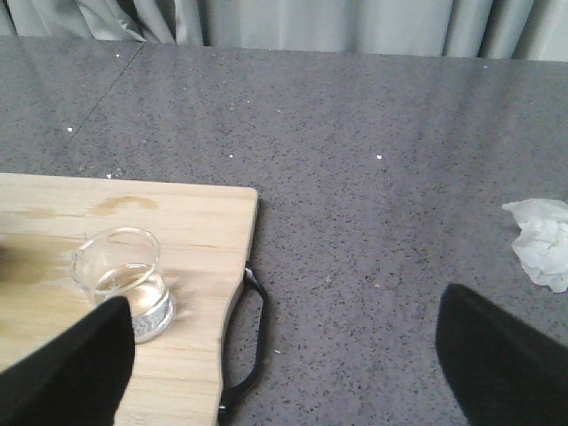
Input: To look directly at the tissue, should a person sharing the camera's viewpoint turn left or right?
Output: Right
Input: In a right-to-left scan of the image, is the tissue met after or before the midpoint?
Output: Before
